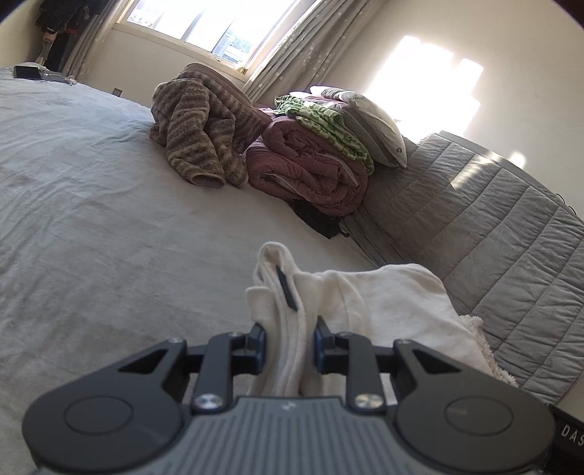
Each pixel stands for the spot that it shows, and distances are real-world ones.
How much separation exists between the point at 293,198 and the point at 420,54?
57.40 inches

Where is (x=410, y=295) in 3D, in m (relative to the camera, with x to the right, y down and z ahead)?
(0.090, 0.028, 0.187)

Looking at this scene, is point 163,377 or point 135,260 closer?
point 163,377

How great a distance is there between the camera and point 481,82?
0.92 m

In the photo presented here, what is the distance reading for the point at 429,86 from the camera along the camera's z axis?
46.82 inches

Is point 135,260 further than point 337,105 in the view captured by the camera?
No

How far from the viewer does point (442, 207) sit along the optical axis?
88.9cm

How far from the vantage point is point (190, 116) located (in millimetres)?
689

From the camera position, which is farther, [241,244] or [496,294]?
[496,294]

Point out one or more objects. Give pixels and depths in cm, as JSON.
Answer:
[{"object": "pillow", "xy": [369, 117], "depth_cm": 92.9}, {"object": "brown striped blanket", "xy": [204, 124], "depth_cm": 73.9}, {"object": "grey bed", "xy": [91, 182], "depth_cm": 40.0}]

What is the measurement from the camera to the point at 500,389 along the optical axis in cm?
5.3

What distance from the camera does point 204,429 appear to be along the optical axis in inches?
2.04

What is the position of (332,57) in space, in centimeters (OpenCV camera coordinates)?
(42.0, -189.9, 206.5)

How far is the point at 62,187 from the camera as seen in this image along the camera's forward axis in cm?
33.4

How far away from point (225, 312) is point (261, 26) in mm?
2739

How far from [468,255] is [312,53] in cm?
227.3

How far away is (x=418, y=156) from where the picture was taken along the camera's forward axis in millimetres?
1076

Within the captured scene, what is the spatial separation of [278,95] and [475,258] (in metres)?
2.16
